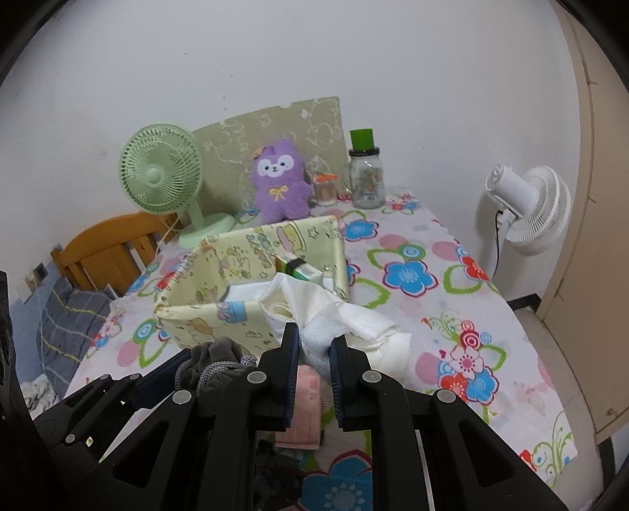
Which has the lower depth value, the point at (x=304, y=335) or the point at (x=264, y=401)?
The point at (x=264, y=401)
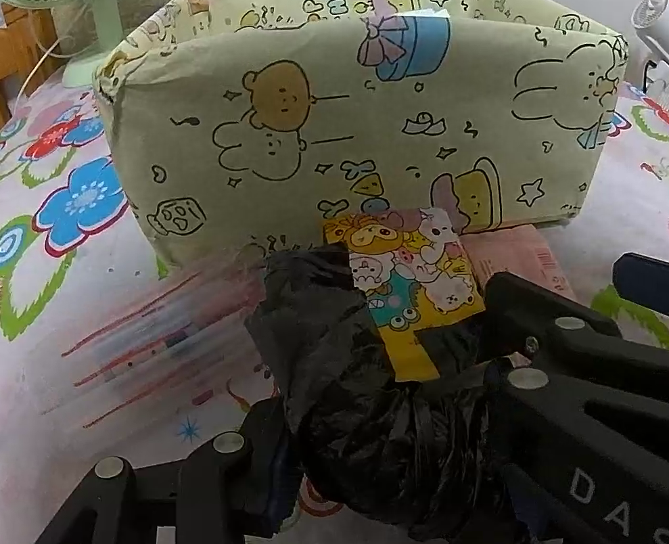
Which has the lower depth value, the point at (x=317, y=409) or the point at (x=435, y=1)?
The point at (x=317, y=409)
